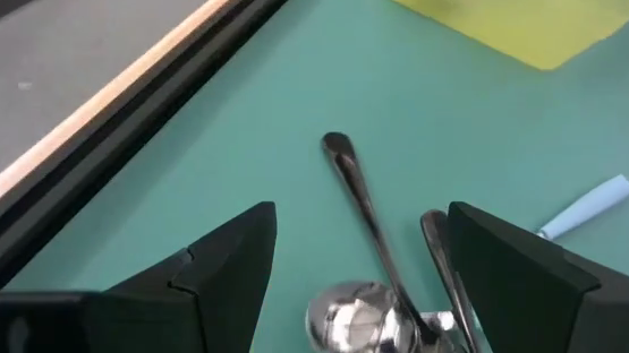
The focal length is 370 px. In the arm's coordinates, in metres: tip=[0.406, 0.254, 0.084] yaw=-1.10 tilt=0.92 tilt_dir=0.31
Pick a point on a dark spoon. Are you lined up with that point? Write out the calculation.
Dark spoon: pixel (357, 188)
Going straight down, the gripper lands at: (316, 280)
Offset right in the picture ≈ 0.020 m
Offset up in the picture ≈ 0.047 m
Picture right, in the arm's axes = (cos(yaw), sin(yaw)) = (cos(-1.10), sin(-1.10)) = (0.454, -0.891)
Picture up, in the arm's axes = (-sin(yaw), cos(yaw)) = (0.891, 0.454)
Move = offset right × picture right + offset up × picture up = 0.020 × (0.454, -0.891) + 0.047 × (0.891, 0.454) = (0.051, 0.004) m
Goal = tip + move = (0.406, 0.254) + (0.051, 0.004) = (0.457, 0.258) m
Length of the move = √(0.051² + 0.004²) = 0.051 m
Lined up (within 0.02 m)? 0.051 ≥ 0.02, so no
